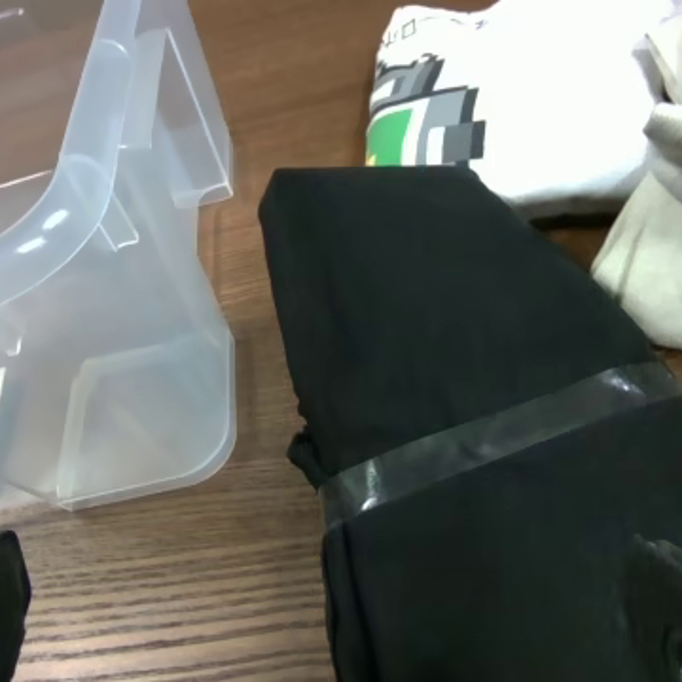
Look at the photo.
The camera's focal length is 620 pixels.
1. Where is the black garment at pixel (446, 321) relative to my fingertips, in my own frame (centimetres)?
Shift 3 centimeters to the right, 0 centimeters up and 10 centimeters forward.
2. Relative to where the hand is now, is the container at pixel (4, 262) left or right?
The container at pixel (4, 262)? left.
3. What is the remaining forward travel for the fingers to reach the container at pixel (4, 262) (centimetres)?
6 centimeters along the approach axis.
4. Work out whether, in its camera frame, the gripper shifts up or down to point straight at the container at pixel (4, 262).
It has to go up to point at the container at pixel (4, 262).
